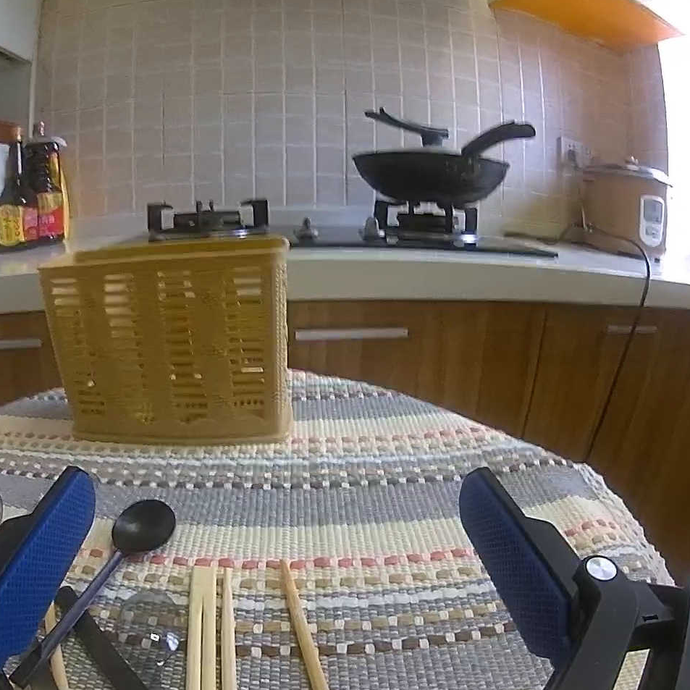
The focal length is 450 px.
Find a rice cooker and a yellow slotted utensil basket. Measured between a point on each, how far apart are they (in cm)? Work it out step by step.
Rice cooker: at (626, 200), depth ≈ 79.6 cm
Yellow slotted utensil basket: at (174, 345), depth ≈ 30.1 cm
Offset in the image plane ≈ 98.6 cm
Depth offset = 79.6 − 30.1 = 49.5 cm
Total distance = √(offset in the image plane² + depth offset²) = √(98.6² + 49.5²) = 110.3 cm
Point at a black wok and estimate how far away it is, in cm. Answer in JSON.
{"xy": [431, 171], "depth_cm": 67.4}
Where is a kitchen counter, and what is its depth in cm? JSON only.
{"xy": [427, 273], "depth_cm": 51.0}
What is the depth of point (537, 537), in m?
0.073
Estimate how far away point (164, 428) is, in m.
0.328
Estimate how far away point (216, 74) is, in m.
0.915
